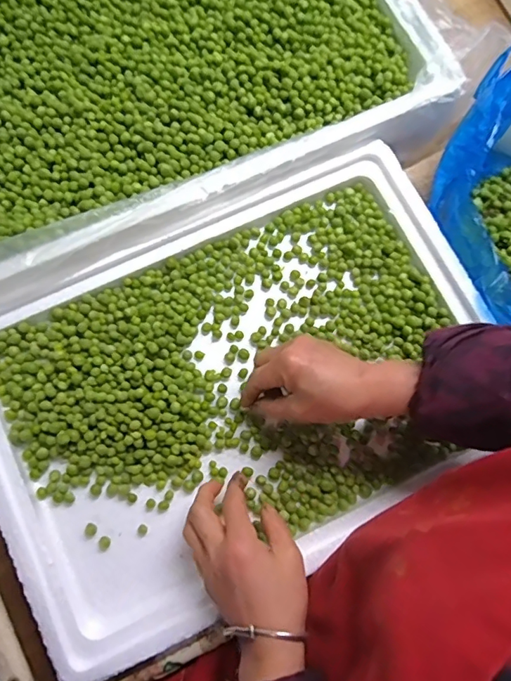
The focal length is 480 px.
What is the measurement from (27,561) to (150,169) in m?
0.403

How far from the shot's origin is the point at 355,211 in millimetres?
544

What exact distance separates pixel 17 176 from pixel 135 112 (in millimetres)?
145

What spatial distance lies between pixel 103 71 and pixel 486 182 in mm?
457

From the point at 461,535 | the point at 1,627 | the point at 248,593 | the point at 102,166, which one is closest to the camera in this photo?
the point at 461,535

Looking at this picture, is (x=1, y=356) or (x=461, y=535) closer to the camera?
(x=461, y=535)

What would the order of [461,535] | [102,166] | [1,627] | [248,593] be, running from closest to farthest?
[461,535] → [248,593] → [1,627] → [102,166]

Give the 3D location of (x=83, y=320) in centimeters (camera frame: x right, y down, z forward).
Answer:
(-17.6, -2.0, 47.6)

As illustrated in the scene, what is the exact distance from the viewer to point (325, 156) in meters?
0.524

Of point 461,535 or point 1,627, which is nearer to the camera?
point 461,535

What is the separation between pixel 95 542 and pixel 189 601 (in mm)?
102

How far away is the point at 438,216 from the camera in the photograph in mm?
528

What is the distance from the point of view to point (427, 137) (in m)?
0.567

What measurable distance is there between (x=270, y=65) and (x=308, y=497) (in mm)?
464

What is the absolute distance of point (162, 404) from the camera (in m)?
0.458

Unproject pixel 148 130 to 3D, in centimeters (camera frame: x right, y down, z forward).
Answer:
(-11.8, -22.7, 52.0)

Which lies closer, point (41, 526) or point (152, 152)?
point (41, 526)

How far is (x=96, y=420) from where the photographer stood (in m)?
0.446

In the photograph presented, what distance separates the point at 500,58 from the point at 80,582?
2.200ft

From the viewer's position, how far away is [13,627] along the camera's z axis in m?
0.424

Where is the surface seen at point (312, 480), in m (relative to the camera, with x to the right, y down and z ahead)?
(0.053, 0.136, 0.471)

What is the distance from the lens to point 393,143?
1.822 ft

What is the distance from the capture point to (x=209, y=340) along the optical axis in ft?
1.627
